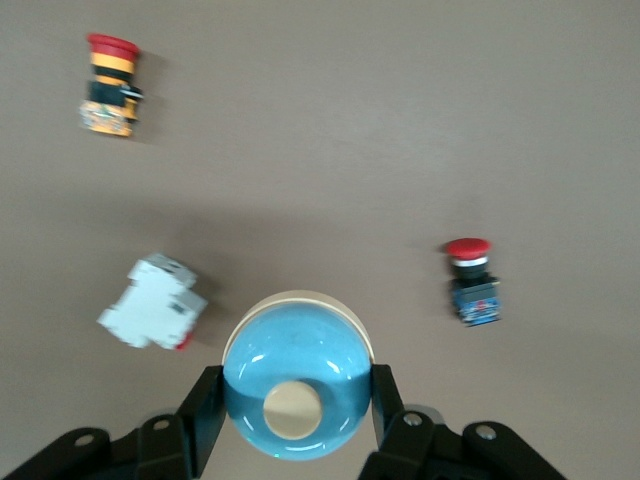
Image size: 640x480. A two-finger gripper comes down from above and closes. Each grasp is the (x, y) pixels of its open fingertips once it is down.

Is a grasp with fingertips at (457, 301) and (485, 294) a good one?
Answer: No

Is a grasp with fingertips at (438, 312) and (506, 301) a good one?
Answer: Yes

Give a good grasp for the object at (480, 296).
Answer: [[440, 285], [500, 272]]

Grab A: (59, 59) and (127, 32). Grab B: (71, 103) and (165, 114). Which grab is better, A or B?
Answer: B

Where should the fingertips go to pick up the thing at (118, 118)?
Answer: [[76, 96], [164, 95]]

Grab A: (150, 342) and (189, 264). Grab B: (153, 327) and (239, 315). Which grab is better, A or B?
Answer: A

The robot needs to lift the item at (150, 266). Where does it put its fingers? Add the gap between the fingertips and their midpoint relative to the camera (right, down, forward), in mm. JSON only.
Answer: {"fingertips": [[126, 281], [204, 327]], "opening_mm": 86, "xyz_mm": [-151, 61, 372]}

